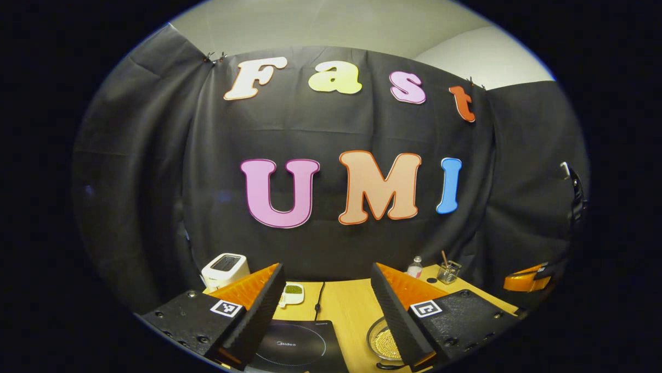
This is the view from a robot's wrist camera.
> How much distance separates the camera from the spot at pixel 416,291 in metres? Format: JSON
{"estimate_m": 0.084}
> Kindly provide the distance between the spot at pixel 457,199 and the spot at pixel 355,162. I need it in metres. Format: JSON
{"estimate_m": 0.567}
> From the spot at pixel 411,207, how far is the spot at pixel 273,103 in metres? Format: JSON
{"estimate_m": 0.746}
